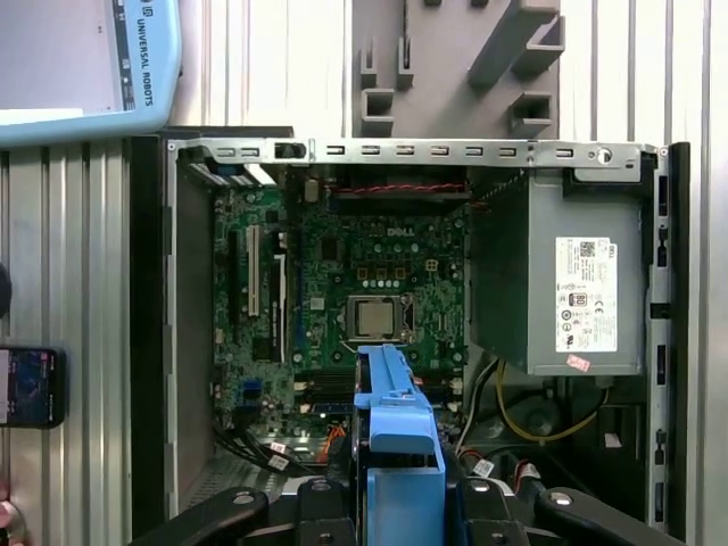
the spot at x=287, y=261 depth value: 36.8 centimeters
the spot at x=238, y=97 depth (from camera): 45.0 centimeters
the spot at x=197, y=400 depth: 37.9 centimeters
